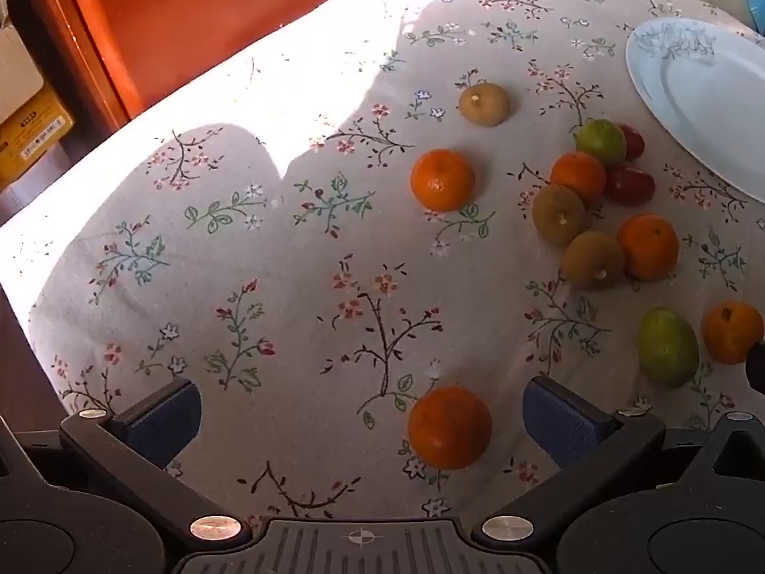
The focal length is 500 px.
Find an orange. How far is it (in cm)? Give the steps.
Pixel: (449, 423)
Opposite edges: (420, 457), (479, 398)
Span in pixels = sqrt((479 - 420)**2 + (457 - 398)**2) = 83 px
Physical span ~ 3.0 cm
Distance from the camera = focal length * physical span / span in pixels = 500 * 3.0 / 83 = 18.1 cm
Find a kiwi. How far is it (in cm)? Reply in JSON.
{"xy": [594, 260], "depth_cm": 20.4}
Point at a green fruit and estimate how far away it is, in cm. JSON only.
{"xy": [668, 348], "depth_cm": 17.7}
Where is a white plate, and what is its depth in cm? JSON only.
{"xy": [735, 107], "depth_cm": 27.9}
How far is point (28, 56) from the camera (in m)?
0.32
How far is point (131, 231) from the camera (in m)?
0.25
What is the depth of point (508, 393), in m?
0.20
